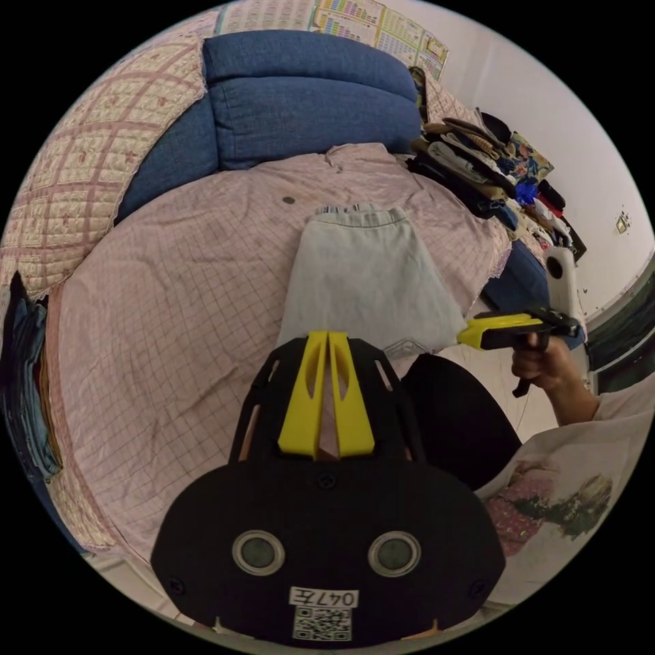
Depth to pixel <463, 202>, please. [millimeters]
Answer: Looks like 1366 millimeters.
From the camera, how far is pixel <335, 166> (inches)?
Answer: Around 48.2 inches.
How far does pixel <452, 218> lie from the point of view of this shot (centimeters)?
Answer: The depth is 118.4 centimeters.
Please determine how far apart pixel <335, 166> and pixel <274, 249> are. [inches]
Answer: About 45.1 inches apart.
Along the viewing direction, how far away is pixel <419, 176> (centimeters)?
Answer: About 145.6 centimeters.
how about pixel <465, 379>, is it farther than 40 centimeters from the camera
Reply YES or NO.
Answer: YES
